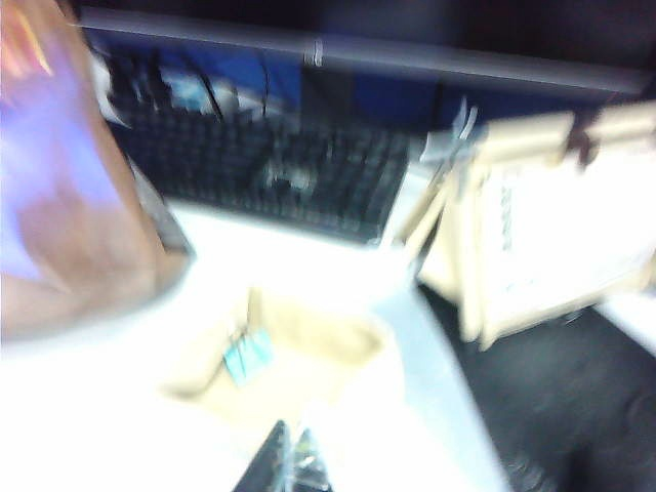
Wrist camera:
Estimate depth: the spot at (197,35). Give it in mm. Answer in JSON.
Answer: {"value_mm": 465}
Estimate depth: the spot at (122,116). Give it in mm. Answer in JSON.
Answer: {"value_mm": 556}
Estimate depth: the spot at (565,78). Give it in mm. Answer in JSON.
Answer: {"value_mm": 422}
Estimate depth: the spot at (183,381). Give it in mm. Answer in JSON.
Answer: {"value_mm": 306}
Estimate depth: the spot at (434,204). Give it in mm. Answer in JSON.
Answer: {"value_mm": 355}
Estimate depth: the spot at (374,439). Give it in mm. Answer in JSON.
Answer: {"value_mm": 298}
